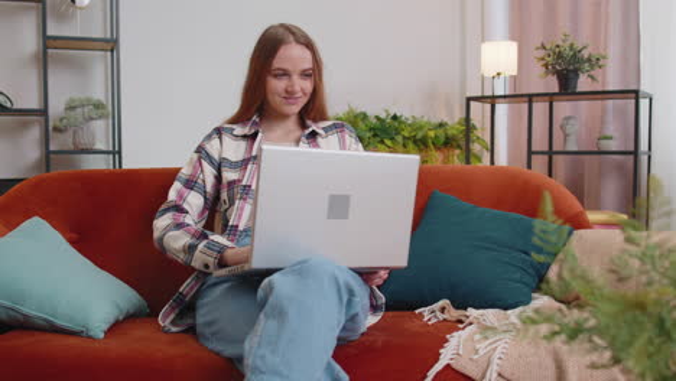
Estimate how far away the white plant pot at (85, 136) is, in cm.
398.4
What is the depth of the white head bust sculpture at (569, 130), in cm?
387.3
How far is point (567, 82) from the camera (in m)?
3.725
